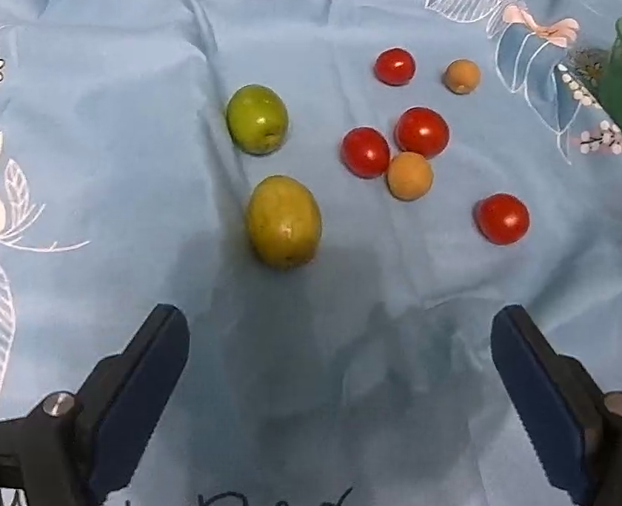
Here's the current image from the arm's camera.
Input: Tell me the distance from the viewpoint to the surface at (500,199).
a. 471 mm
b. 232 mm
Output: b. 232 mm
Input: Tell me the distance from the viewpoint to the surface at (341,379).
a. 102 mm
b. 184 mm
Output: b. 184 mm
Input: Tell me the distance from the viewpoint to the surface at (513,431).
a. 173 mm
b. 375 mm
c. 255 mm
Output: a. 173 mm
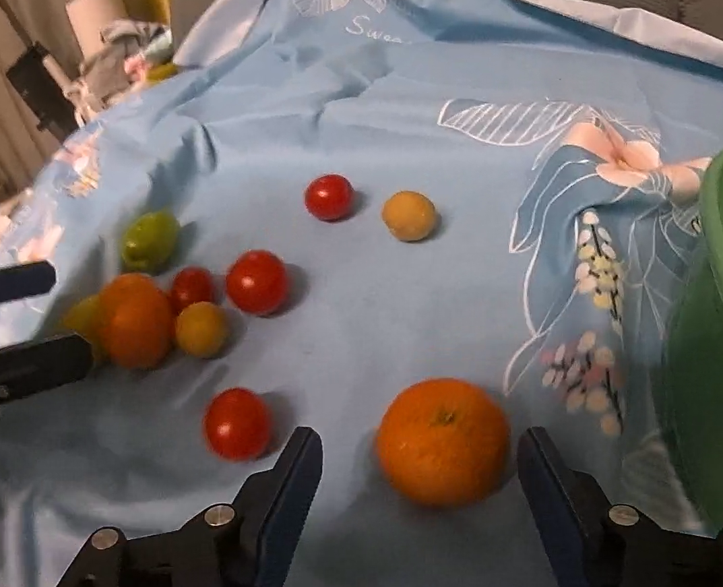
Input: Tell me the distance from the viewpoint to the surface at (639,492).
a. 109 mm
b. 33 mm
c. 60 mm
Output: a. 109 mm
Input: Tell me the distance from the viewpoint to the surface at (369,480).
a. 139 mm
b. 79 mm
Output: a. 139 mm
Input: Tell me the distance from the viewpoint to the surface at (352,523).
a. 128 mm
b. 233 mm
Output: a. 128 mm
